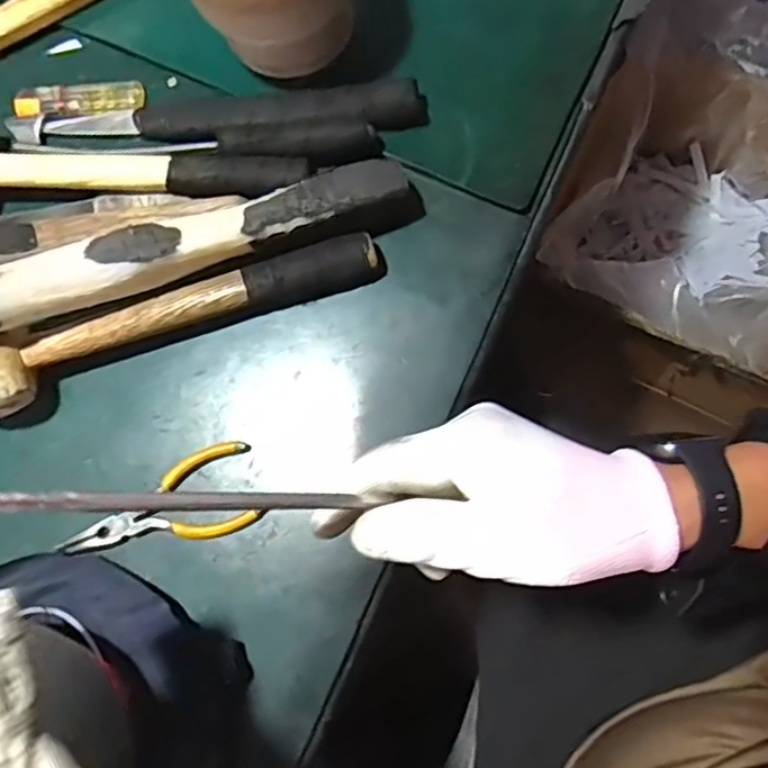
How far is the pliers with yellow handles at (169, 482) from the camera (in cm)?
39.4
